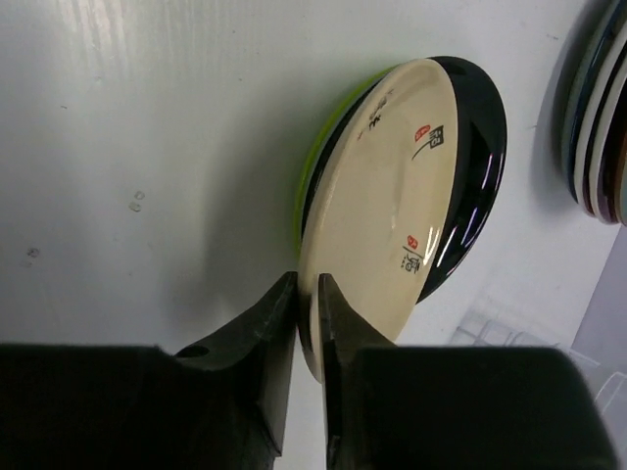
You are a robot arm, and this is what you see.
1. How far off is the cream plate @ (377, 186) from the dark plate @ (480, 148)?
[A] 0.119 metres
[B] 0.081 metres
B
2. Tell me the distance from the viewpoint to the cream plate @ (377, 186).
[A] 0.201 metres
[B] 0.785 metres
[C] 1.549 metres
[D] 0.397 metres
A
3. Quick one: the dark plate @ (480, 148) nearer the lens than the point at (292, 433)?
[A] Yes
[B] No
A
4. I need to know: is the lime green plate @ (328, 127) over 0.3 metres from the camera?
[A] Yes
[B] No
B
5. Need depth of the point at (247, 294) from the camera.
[A] 0.204 metres
[B] 0.411 metres
A
